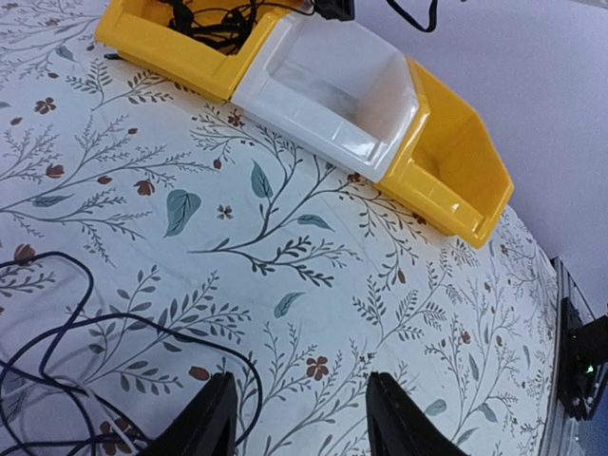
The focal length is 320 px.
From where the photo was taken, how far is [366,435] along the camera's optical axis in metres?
0.149

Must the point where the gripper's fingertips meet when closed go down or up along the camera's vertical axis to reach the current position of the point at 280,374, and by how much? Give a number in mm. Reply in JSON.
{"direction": "down", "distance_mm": 23}

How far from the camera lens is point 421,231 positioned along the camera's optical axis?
0.903ft

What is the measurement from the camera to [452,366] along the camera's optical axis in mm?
205

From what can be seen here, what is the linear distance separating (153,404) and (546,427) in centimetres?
35.8

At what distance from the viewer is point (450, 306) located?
24.0 cm

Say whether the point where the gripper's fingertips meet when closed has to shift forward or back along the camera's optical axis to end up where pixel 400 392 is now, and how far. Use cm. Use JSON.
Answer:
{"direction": "back", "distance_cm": 1.7}

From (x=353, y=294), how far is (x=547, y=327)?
31.5cm

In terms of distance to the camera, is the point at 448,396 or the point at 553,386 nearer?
the point at 448,396

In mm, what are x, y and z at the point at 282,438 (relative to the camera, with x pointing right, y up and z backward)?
(-9, -102, -131)

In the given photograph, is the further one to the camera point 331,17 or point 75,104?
point 331,17

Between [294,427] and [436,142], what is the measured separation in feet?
1.109

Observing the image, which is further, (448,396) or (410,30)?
(410,30)

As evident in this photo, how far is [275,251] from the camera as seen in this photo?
189 millimetres

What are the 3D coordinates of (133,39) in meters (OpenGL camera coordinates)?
(-0.118, 0.130, -0.182)

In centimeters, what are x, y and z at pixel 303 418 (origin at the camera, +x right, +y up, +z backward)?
(0.1, -9.7, -14.1)

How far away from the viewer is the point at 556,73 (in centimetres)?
36.3

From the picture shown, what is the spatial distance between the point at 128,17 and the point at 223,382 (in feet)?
0.782

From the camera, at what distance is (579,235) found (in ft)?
1.440

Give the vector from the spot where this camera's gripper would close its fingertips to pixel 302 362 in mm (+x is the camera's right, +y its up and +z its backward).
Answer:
(0, -21, -65)

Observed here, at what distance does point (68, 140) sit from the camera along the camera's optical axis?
0.158m

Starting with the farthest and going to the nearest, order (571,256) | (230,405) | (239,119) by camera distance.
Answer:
1. (571,256)
2. (239,119)
3. (230,405)

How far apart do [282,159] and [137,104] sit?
4.53 inches

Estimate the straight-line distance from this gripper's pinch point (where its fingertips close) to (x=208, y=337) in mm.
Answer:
67

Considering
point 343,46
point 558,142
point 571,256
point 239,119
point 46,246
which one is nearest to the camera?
point 46,246

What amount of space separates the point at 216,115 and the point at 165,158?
0.205 ft

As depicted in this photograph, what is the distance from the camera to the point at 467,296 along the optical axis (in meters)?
0.259
